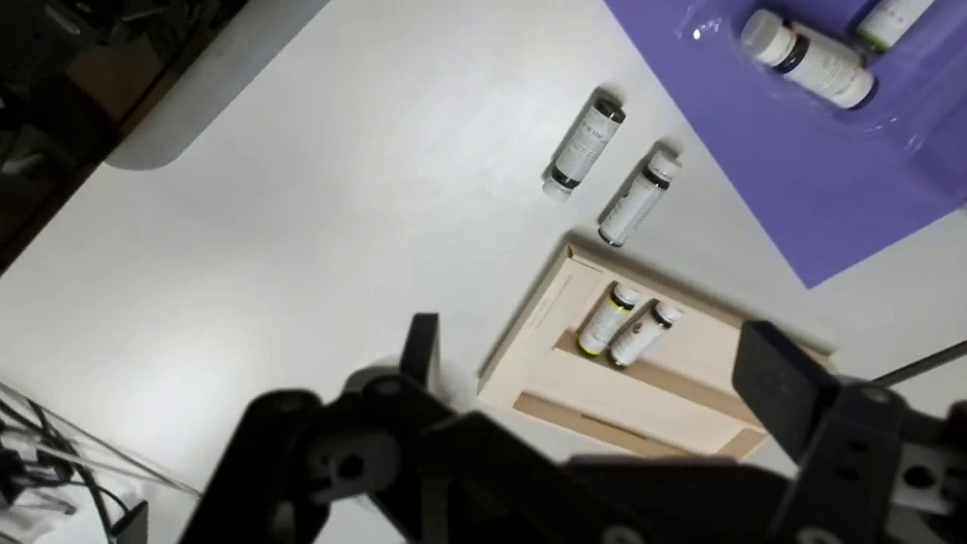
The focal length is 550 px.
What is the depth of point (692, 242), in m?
0.463
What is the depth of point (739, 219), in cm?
45.0
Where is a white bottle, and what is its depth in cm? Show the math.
Location: (656, 322)
Opposite edges: (614, 362), (671, 307)
Apparent span = sqrt((671 - 614)^2 + (362 - 307)^2) = 79 px
Actual span: about 7.3 cm
Depth = focal length * actual span / apparent span = 550 * 7.3 / 79 = 50.8 cm
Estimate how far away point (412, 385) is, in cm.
11.3
